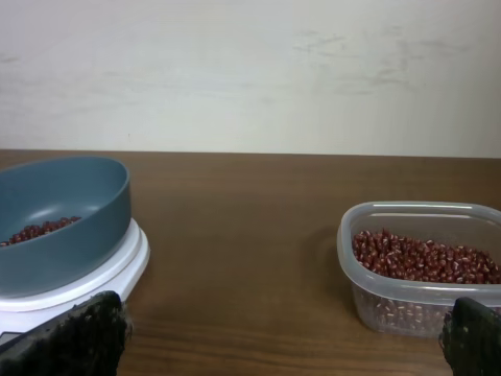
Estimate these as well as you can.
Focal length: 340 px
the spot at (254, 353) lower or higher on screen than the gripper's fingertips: Lower.
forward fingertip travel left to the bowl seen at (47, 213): 25.3 cm.
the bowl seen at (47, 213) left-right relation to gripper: Left.
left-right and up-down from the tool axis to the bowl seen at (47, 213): 27.0 cm left, then 11.0 cm down.
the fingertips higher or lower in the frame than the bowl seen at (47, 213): Lower.
